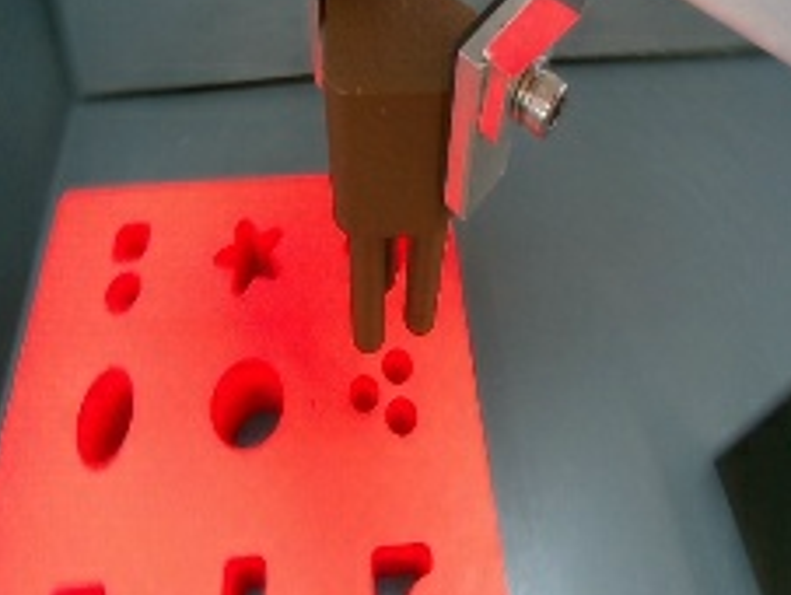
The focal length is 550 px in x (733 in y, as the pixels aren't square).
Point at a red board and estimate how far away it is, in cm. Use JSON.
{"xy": [197, 435], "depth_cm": 25.7}
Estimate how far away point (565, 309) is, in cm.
34.9
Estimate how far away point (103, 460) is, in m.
0.273
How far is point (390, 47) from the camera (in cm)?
12.4
